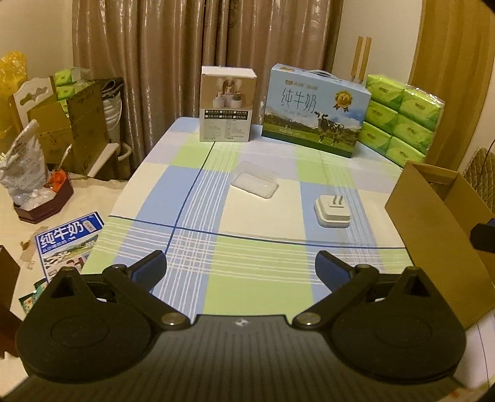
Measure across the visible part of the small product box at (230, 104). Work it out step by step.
True size ~ 12.8 cm
Opposite edges: (199, 103), (253, 106)
Size in pixels = sqrt((253 - 199)**2 + (106 - 103)**2) = 54 px
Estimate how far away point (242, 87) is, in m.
0.496
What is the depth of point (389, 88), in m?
0.528
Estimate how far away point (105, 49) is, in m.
1.125
